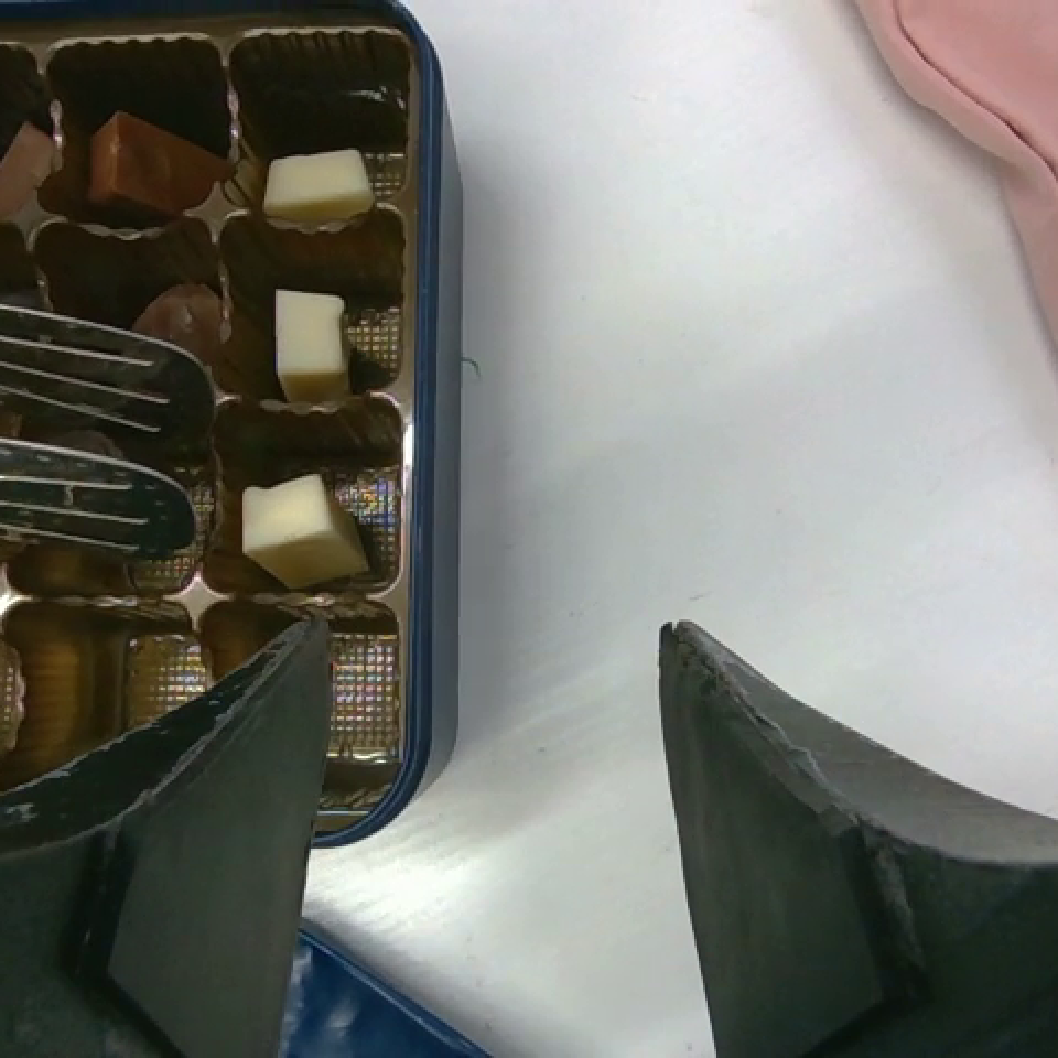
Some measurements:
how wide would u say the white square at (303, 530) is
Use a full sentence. The width across the white square at (303, 530) works out to 2.5 centimetres.
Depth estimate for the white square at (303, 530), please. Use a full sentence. The z-distance from the camera to the white square at (303, 530) is 21.0 centimetres.
